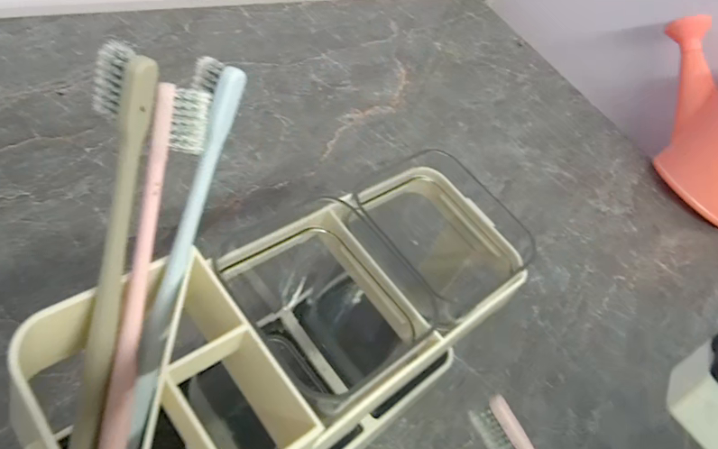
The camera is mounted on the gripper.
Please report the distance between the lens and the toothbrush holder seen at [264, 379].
21.3 cm, roughly.

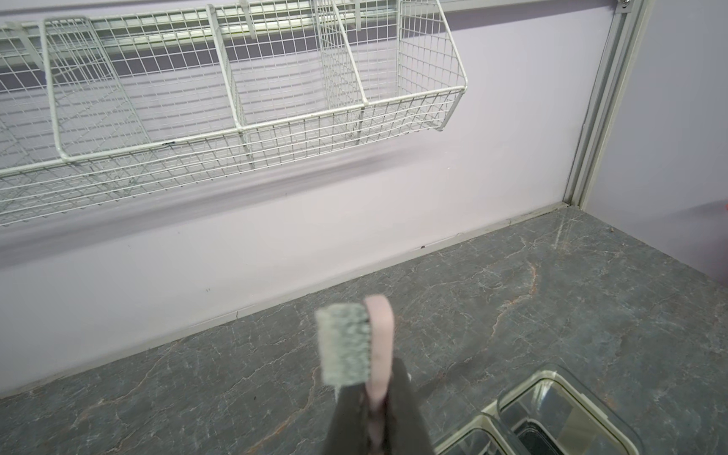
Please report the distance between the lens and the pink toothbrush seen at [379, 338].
7.2 cm, roughly.

